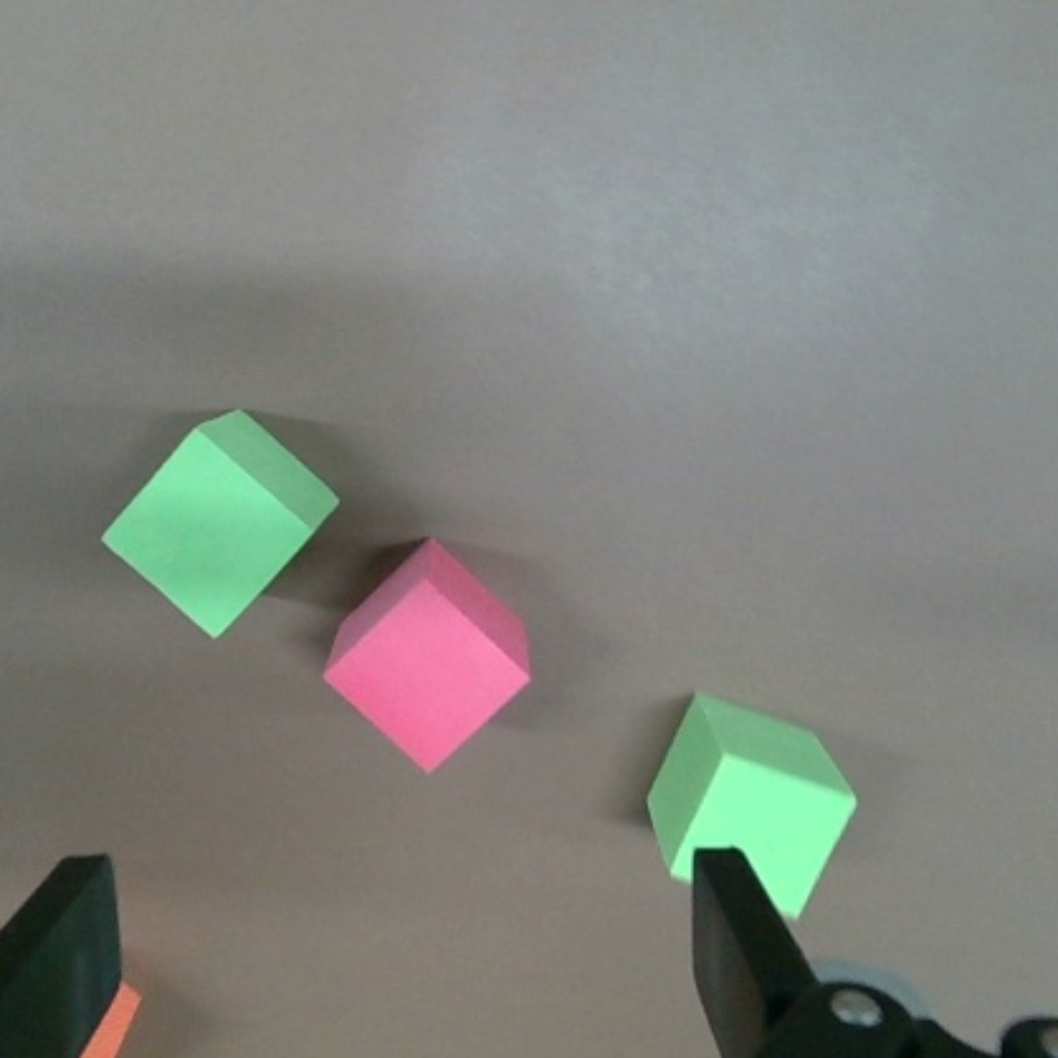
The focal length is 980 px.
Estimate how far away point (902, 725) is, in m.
0.45
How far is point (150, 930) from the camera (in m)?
0.49
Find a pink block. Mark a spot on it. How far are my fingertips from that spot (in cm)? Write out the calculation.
Where the fingertips would meet: at (407, 864), depth ≈ 16.4 cm
Pink block: at (429, 656), depth ≈ 38.3 cm
Forward = object depth - fingertip depth = 38.3 - 16.4 = 21.9 cm
Right of the fingertips ≈ -0.6 cm
Down from the fingertips ≈ -0.2 cm
Straight-line distance = sqrt(forward^2 + right^2 + down^2) = sqrt(21.9^2 + (-0.6)^2 + (-0.2)^2) = 21.9 cm
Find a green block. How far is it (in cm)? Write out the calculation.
Position in the image: (231, 504)
Edges: (159, 588), (283, 447)
Span in the image = sqrt((283 - 159)^2 + (588 - 447)^2) = 188 px
Actual span ≈ 7.6 cm
Distance = focal length * actual span / span in the image = 980 * 7.6 / 188 = 39.6 cm
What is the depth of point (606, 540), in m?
0.43
